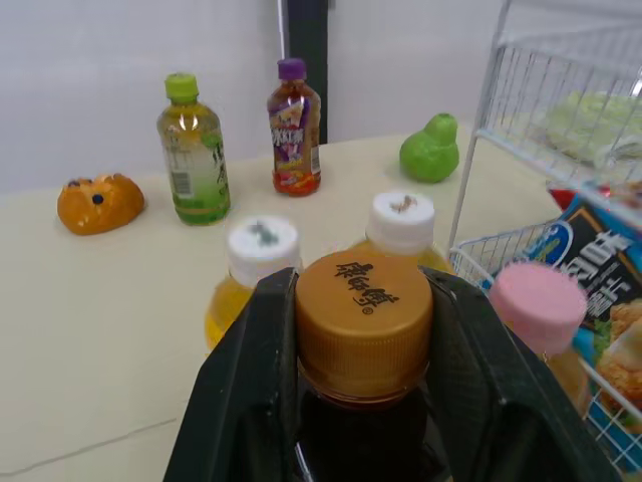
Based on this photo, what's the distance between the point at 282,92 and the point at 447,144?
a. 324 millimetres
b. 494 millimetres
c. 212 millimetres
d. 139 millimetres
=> c
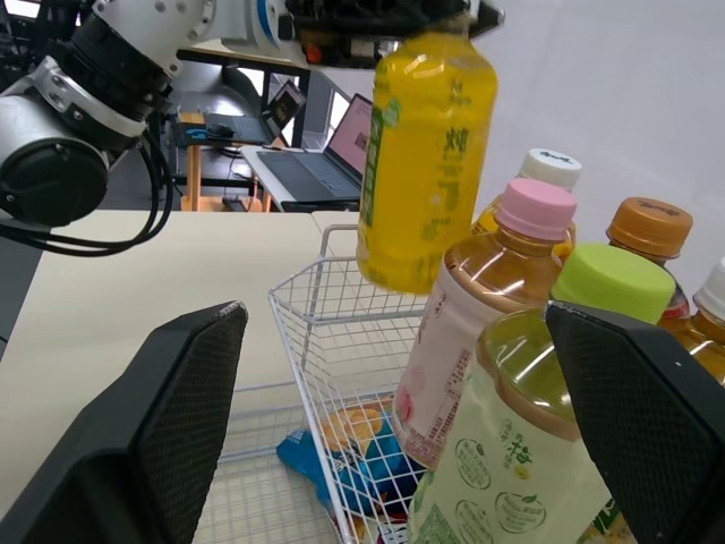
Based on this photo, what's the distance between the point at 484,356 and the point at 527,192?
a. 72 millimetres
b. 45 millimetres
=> a
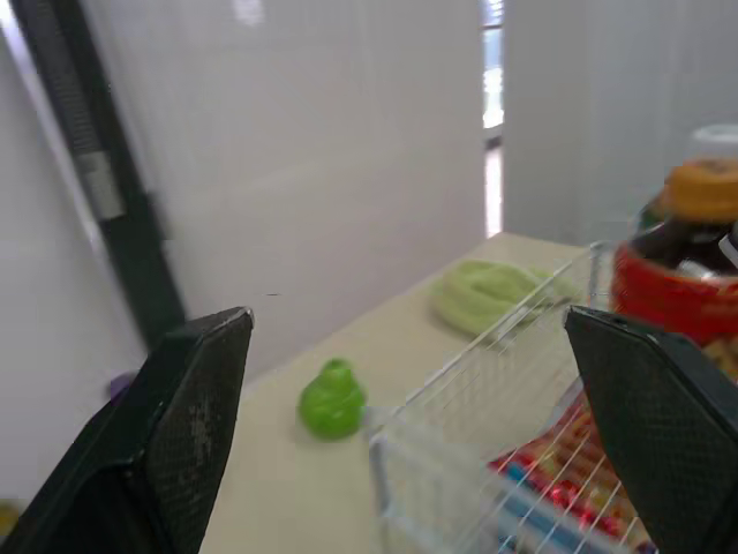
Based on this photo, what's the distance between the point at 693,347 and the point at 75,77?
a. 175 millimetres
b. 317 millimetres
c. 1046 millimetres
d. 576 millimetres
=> d
